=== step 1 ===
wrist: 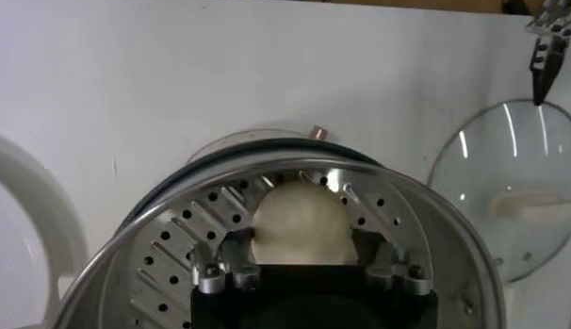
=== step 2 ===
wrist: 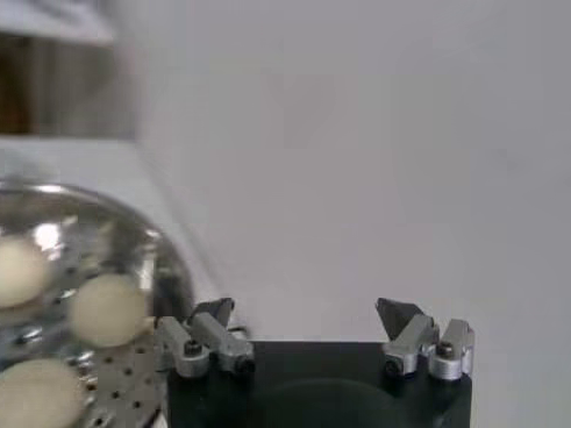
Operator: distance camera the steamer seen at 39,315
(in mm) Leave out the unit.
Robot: 382
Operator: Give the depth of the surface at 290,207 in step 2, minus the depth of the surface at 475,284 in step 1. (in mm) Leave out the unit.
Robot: 312
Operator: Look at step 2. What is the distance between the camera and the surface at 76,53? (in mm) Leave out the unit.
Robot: 1146
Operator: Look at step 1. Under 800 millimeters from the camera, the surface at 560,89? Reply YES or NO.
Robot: YES
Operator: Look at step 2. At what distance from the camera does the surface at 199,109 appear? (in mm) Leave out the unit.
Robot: 682
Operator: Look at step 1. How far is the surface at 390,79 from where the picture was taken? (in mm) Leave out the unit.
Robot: 391
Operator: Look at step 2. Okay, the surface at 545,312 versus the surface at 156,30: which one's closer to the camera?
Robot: surface at 545,312
